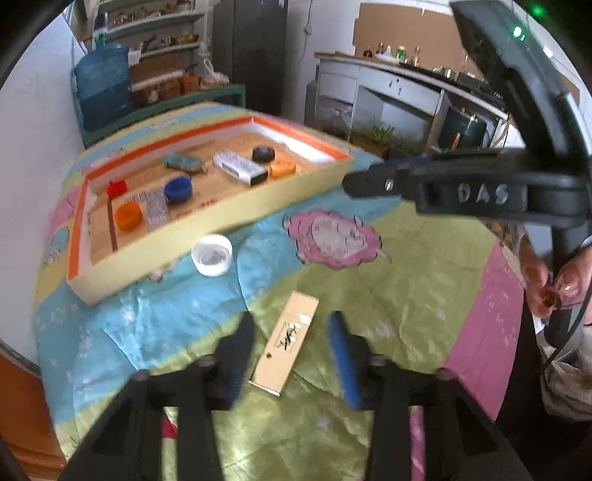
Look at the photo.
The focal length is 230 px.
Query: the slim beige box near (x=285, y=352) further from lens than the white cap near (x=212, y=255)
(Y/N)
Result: N
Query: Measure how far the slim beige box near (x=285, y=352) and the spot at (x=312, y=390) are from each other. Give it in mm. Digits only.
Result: 29
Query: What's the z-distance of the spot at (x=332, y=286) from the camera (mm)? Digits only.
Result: 158
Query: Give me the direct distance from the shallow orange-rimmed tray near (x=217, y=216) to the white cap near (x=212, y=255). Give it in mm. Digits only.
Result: 31
